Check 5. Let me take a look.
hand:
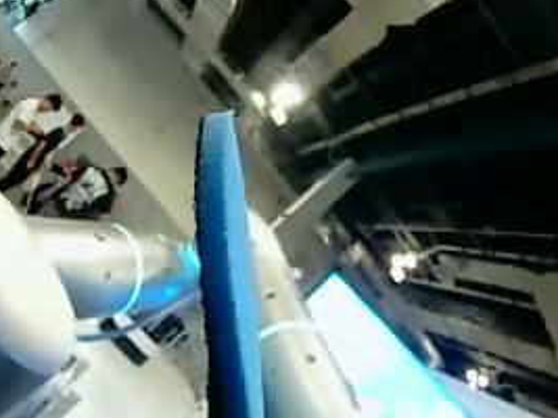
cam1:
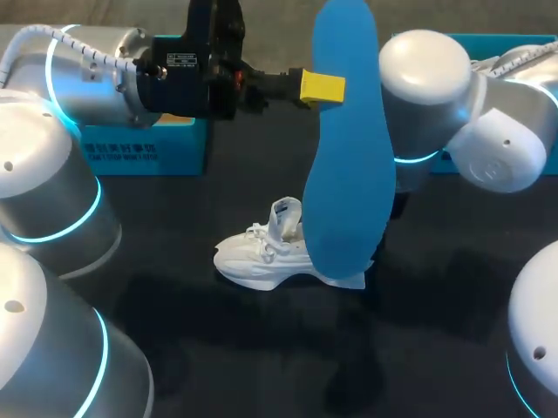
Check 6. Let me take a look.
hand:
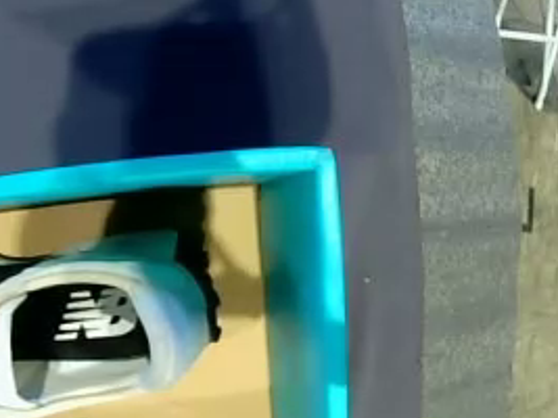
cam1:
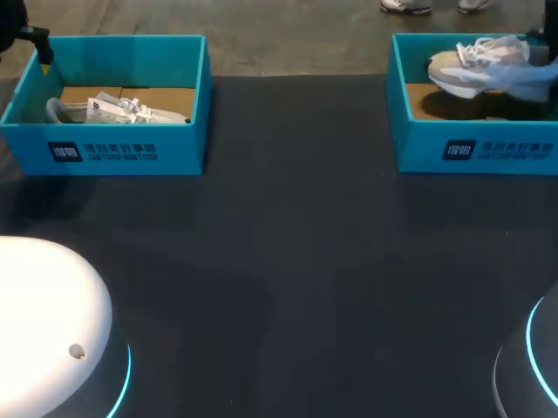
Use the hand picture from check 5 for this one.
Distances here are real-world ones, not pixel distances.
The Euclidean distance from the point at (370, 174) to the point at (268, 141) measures 2.1 m.
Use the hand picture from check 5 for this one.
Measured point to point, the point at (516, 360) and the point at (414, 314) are 2.1 m apart.
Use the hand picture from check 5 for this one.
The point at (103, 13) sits 7.3 m from the camera.
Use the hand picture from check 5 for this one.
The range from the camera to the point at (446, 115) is 4.7 m.
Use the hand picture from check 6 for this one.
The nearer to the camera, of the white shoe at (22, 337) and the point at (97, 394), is the point at (97, 394).
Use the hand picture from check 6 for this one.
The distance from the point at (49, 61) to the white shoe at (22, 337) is 0.2 m.
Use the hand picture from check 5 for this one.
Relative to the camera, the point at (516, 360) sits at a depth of 5.7 m.
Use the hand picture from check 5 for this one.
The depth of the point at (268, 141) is 7.9 m.
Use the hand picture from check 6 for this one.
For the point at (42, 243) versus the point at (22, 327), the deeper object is the point at (42, 243).
